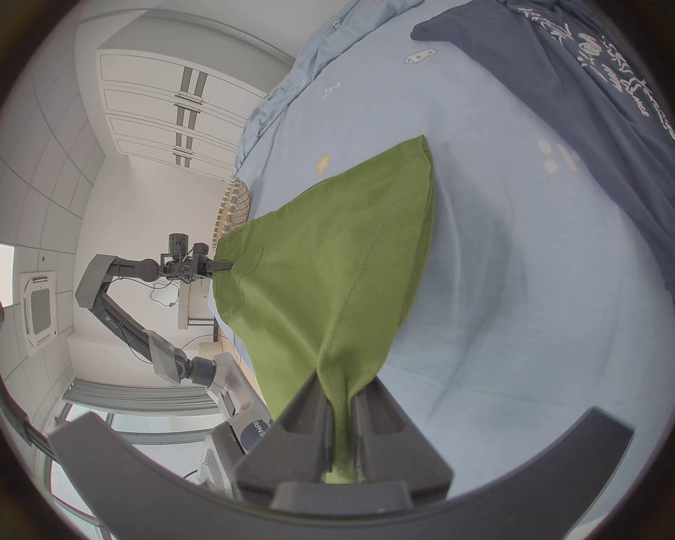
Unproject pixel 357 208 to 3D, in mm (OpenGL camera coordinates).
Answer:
(19, 59, -168)

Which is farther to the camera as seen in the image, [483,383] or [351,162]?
[351,162]

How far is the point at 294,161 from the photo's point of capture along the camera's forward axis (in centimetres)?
36.6

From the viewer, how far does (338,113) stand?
0.272 metres

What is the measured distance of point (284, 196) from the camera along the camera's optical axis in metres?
0.360

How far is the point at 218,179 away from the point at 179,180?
21.46 inches

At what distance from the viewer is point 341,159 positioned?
241mm

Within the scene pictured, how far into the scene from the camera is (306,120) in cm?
37.0

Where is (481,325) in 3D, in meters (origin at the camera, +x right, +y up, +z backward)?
(0.099, -0.037, -0.102)

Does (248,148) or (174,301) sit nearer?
(248,148)

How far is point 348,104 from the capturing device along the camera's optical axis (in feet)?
0.827

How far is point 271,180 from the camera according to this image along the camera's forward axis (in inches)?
17.82

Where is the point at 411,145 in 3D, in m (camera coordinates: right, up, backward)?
(0.071, 0.118, -0.143)

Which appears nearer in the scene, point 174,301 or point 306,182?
point 306,182

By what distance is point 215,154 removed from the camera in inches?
60.81

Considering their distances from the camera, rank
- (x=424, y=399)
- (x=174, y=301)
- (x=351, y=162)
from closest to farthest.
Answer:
(x=424, y=399), (x=351, y=162), (x=174, y=301)

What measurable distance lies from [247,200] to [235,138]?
1.473 m

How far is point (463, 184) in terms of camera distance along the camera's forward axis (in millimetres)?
121

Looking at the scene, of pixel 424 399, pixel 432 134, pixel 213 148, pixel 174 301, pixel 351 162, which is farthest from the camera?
pixel 174 301

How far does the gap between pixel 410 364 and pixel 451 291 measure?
68mm

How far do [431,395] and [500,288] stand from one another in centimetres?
9.5

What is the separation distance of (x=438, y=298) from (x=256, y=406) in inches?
15.18

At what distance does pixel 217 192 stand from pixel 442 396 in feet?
9.896
